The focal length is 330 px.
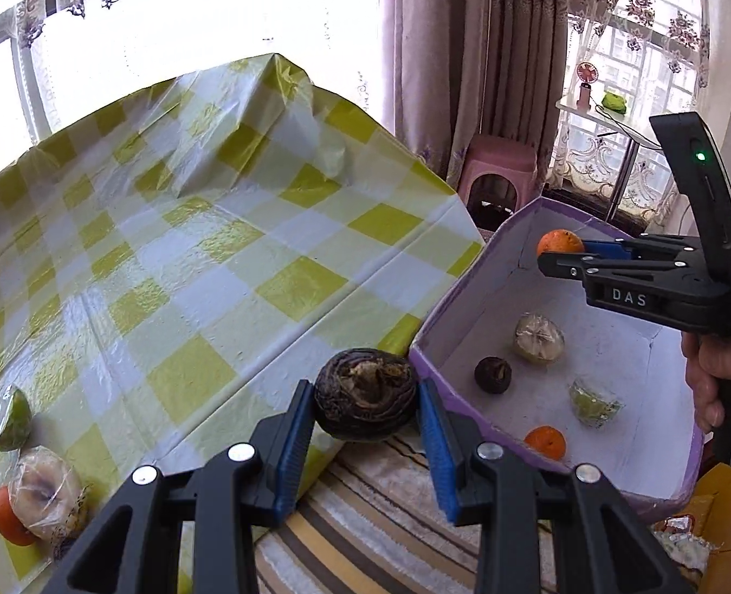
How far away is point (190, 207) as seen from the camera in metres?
0.369

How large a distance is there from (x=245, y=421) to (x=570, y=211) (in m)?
0.415

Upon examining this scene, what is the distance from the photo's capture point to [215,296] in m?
0.258

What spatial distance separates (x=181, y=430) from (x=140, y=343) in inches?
3.67

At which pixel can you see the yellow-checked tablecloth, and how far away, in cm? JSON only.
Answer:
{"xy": [196, 254], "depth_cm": 30.0}

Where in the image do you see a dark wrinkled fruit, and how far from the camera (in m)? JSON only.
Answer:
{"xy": [365, 393], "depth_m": 0.109}

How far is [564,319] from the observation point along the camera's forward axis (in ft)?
1.228

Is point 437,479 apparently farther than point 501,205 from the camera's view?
No

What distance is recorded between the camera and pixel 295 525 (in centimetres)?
15.0

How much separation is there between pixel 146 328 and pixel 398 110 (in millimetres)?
1038

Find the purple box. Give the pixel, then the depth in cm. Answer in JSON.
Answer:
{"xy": [442, 302], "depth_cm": 23.7}

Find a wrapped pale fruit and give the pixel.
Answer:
(47, 492)

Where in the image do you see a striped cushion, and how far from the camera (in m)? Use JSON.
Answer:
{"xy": [369, 557], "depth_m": 0.128}

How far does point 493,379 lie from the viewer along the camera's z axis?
0.296 m

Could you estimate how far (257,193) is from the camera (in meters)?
0.376

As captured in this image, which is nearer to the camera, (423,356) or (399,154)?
(423,356)

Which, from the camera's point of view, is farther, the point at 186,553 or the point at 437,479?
the point at 186,553

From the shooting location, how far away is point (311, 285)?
264mm

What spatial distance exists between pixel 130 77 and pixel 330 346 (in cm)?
66.5

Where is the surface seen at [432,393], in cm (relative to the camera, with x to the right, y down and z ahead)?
(2.3, 3.2, 10.8)

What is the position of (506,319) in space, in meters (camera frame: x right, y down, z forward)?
(0.170, 0.026, 0.378)

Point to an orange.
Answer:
(6, 515)

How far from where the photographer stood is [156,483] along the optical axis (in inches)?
2.35
